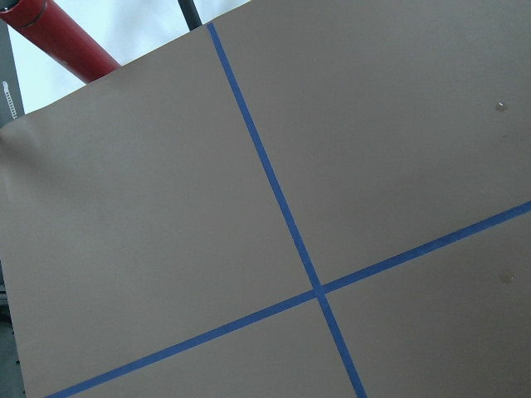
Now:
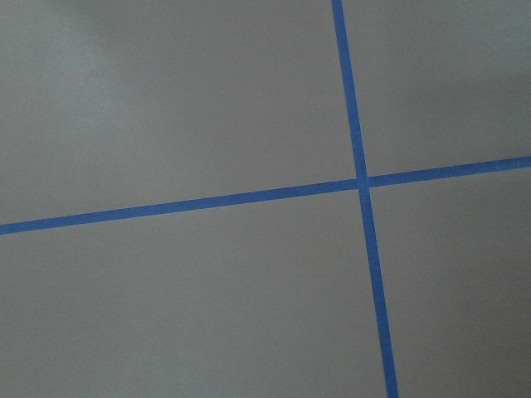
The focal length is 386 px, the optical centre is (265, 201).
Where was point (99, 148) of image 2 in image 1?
[111, 313]
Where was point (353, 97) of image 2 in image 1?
[294, 224]
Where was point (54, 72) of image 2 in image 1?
[67, 261]
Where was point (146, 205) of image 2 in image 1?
[156, 351]
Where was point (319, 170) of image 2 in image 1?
[283, 289]
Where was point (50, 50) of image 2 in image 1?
[61, 245]
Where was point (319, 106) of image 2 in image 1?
[269, 238]
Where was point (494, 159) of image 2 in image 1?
[416, 246]
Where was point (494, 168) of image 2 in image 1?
[418, 253]
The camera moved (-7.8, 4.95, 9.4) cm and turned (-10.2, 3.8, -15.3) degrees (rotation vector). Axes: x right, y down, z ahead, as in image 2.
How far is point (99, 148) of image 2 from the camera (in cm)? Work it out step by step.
In image 1: (111, 313)
Lens distortion: small
Corrected for the turn = (111, 313) rotated by (10.2, -3.8, 15.3) degrees = (70, 197)
Parallax in y = 197 − 148 = 49 px
Pixels from centre = 197 − 201 = -4 px
Depth = (focal length × move down − pixels from centre × move ahead) / parallax = (386 × 4.95 − (-4) × 9.4) / 49 = (1910.7 − (-37.6)) / 49 = 1948.3 / 49 = 39.8 cm
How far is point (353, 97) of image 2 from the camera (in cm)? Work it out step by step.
In image 1: (294, 224)
Lens distortion: small
Corrected for the turn = (294, 224) rotated by (10.2, -3.8, 15.3) degrees = (271, 159)
Parallax in x = 271 − 353 = -82 px
Pixels from centre = 271 − 265 = 6 px
Depth = (focal length × move right − pixels from centre × move ahead) / parallax = (386 × (-7.8) − 6 × 9.4) / (-82) = (-3010.8 − 56.4) / (-82) = -3067.2 / (-82) = 37.4 cm
